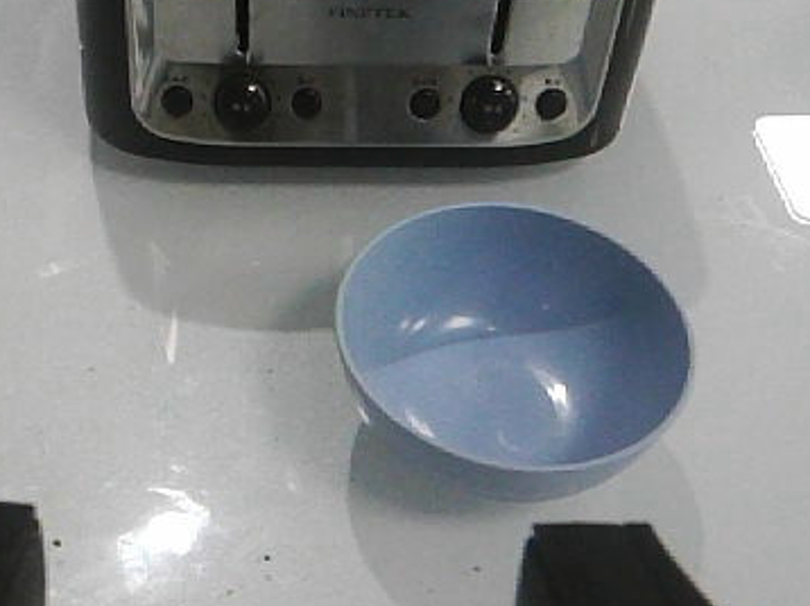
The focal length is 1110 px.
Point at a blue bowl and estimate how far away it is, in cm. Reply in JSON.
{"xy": [514, 349], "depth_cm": 47.4}
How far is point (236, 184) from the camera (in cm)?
54.7
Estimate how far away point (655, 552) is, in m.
0.106
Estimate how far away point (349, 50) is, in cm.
50.1
